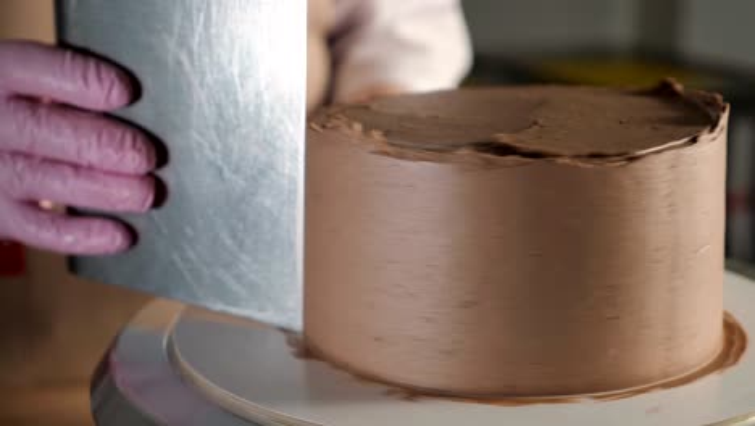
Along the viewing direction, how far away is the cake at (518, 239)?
~75.1 centimeters
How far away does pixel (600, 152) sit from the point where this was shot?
~75.4 centimeters
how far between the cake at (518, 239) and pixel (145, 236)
~19.3 centimeters
